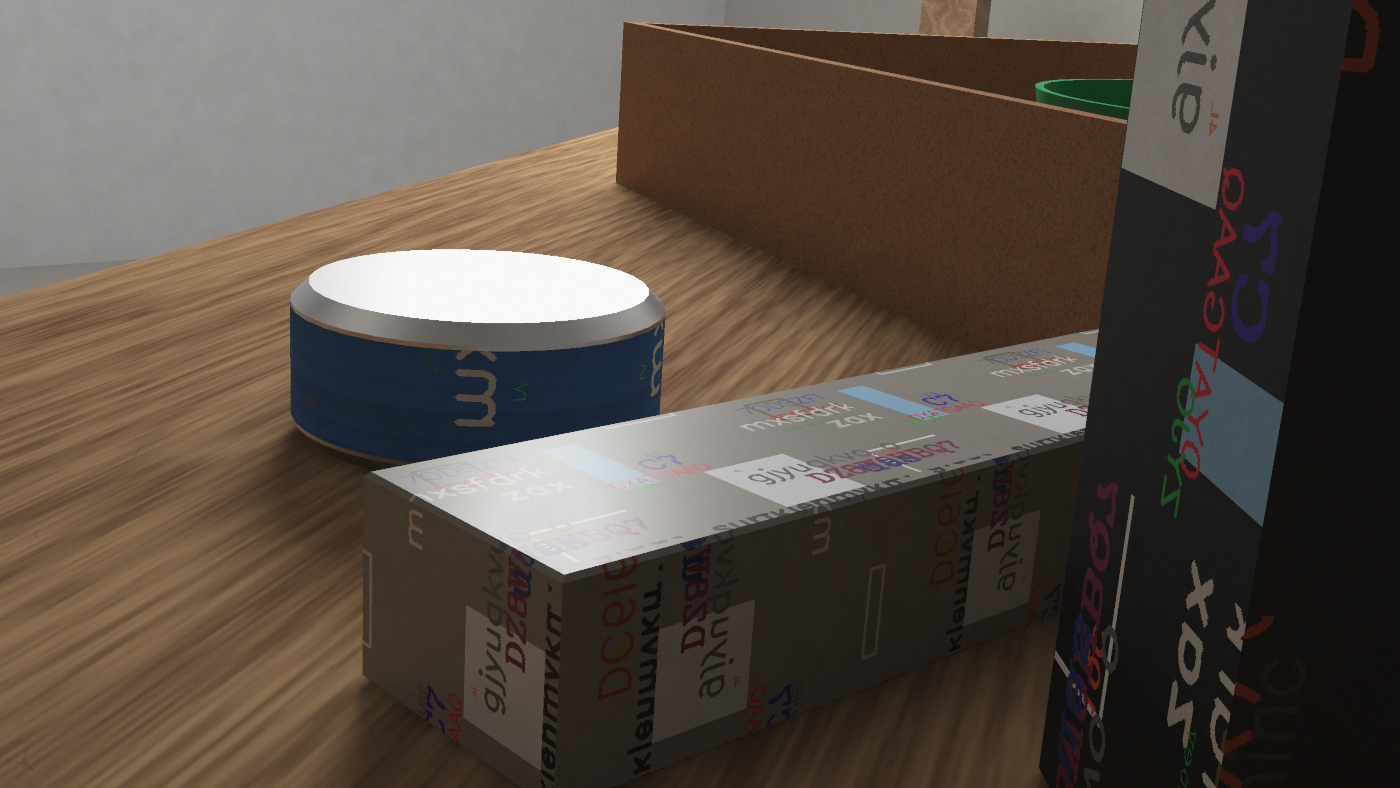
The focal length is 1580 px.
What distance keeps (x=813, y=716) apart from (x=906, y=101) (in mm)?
304

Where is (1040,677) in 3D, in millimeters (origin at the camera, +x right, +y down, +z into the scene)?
(56, 47, 262)

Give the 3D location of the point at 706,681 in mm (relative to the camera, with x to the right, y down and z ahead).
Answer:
(1, 41, 226)

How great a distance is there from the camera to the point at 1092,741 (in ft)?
0.683

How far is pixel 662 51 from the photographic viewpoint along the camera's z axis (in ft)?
2.271

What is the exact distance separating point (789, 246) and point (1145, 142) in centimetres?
39.2

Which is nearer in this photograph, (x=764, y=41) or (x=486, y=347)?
(x=486, y=347)

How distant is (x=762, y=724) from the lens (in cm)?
23.7

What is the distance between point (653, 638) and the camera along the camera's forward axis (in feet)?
0.710

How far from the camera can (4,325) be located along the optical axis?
434mm

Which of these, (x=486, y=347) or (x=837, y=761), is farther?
(x=486, y=347)

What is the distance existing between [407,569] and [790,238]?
14.73 inches

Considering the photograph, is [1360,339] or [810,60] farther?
[810,60]

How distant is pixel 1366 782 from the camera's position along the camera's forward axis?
16.9 centimetres

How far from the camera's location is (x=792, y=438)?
26.6cm

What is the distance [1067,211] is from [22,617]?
0.287 metres

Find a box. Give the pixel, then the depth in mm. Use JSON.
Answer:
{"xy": [721, 560], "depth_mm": 222}

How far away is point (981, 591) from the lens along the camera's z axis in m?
0.268
